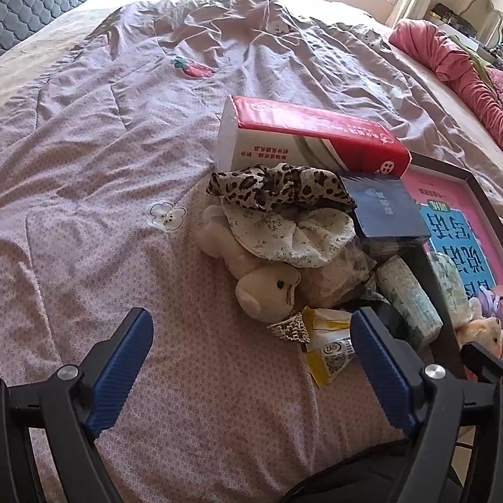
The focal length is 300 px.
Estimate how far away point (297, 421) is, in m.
0.17
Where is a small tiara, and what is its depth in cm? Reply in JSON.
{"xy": [291, 326], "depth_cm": 18.2}
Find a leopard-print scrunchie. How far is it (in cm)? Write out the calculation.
Location: (281, 183)
Edge pixels: (208, 187), (346, 188)
Span in the image = sqrt((346 - 208)**2 + (188 - 187)**2) = 138 px
Actual span ~ 9.3 cm
Distance from the camera = focal length * actual span / span in the image = 300 * 9.3 / 138 = 20.2 cm
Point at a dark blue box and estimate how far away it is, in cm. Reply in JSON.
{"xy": [388, 207], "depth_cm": 23.2}
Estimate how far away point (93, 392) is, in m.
0.06
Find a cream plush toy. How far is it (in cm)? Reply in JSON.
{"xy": [267, 285], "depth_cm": 18.4}
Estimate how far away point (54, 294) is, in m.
0.17
